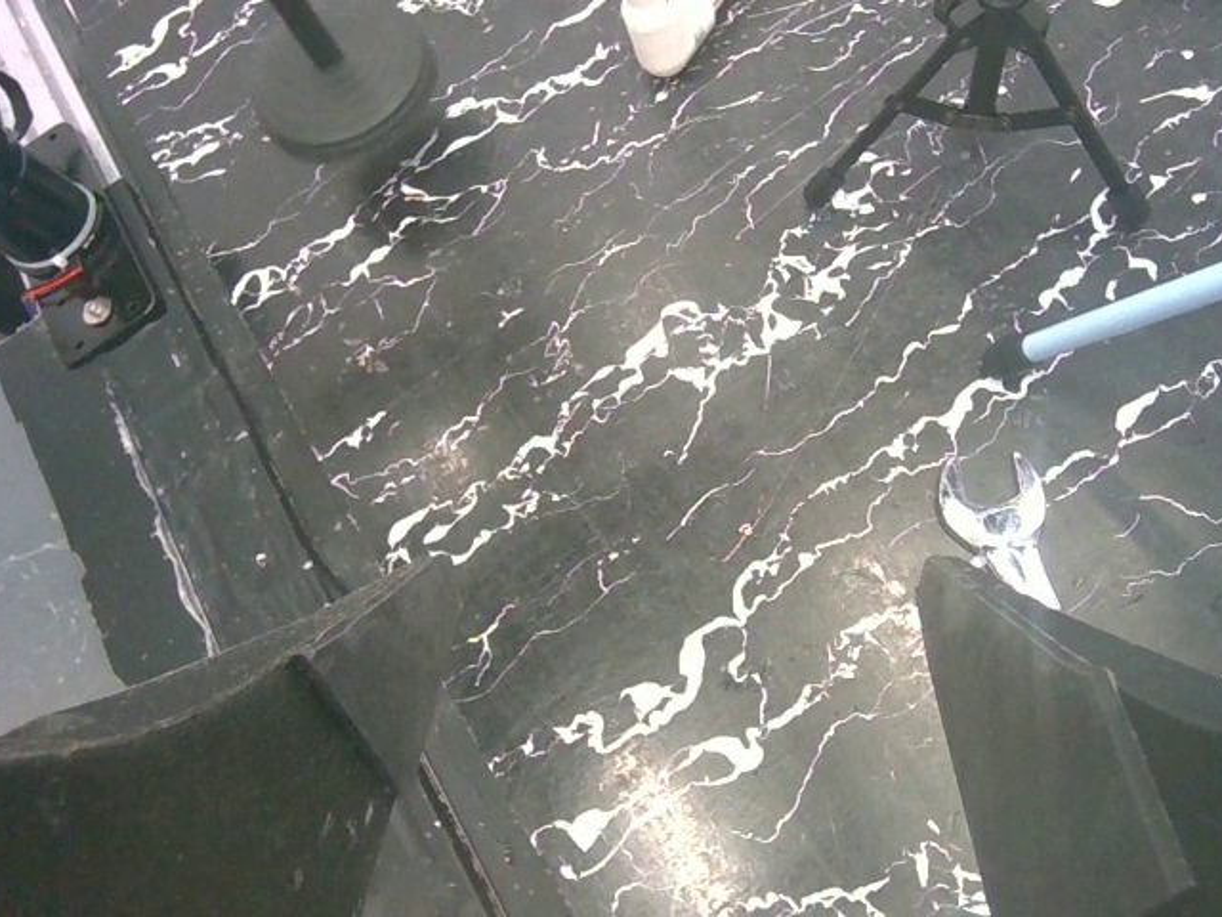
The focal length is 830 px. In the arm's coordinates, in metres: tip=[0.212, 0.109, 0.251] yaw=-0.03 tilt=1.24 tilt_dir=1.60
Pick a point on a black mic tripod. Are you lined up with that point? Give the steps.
Black mic tripod: pixel (995, 37)
Spot straight below the gripper: (778, 698)
Offset right in the image ≈ 0.116 m
Offset up in the image ≈ 0.276 m
Image right, in the arm's axes = (cos(yaw), sin(yaw)) = (cos(-0.03), sin(-0.03)) = (1.000, -0.030)
Image up, in the arm's axes = (-sin(yaw), cos(yaw)) = (0.030, 1.000)
Move = offset right × image right + offset up × image up = 0.116 × (1.000, -0.030) + 0.276 × (0.030, 1.000) = (0.124, 0.273) m
Goal = tip + move = (0.212, 0.109) + (0.124, 0.273) = (0.336, 0.382) m
Distance to move = √(0.124² + 0.273²) = 0.300 m
Lined up (within 0.02 m)? 0.300 ≥ 0.02, so no
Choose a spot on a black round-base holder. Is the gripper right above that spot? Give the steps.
Black round-base holder: pixel (348, 106)
Spot straight below the gripper: (778, 698)
Offset right in the image ≈ -0.226 m
Offset up in the image ≈ 0.325 m
Image right, in the arm's axes = (cos(yaw), sin(yaw)) = (cos(-0.03), sin(-0.03)) = (1.000, -0.030)
Image up, in the arm's axes = (-sin(yaw), cos(yaw)) = (0.030, 1.000)
Move = offset right × image right + offset up × image up = -0.226 × (1.000, -0.030) + 0.325 × (0.030, 1.000) = (-0.216, 0.332) m
Goal = tip + move = (0.212, 0.109) + (-0.216, 0.332) = (-0.004, 0.441) m
Distance to move = √((-0.216)² + 0.332²) = 0.396 m
Lined up (within 0.02 m)? 0.396 ≥ 0.02, so no
